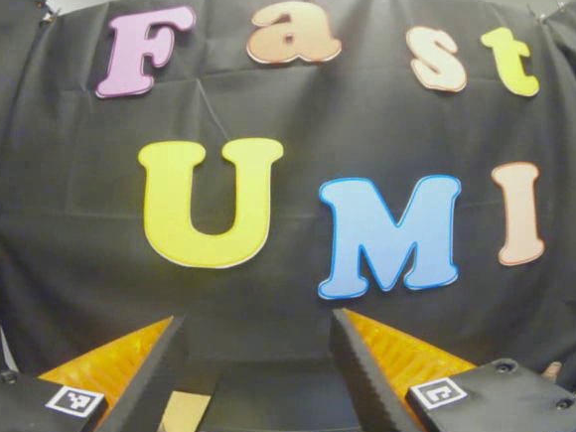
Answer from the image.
[INFO] camera depth of the point at (30, 326): 26 inches.
[INFO] the point at (454, 261) camera depth: 29 inches.
[INFO] true distance the point at (68, 98) to the point at (416, 303): 46 inches.
[INFO] depth to the point at (82, 190): 28 inches.
[INFO] the point at (68, 98) z-depth: 29 inches.
[INFO] spatial distance the point at (82, 190) to the point at (333, 256): 26 inches.
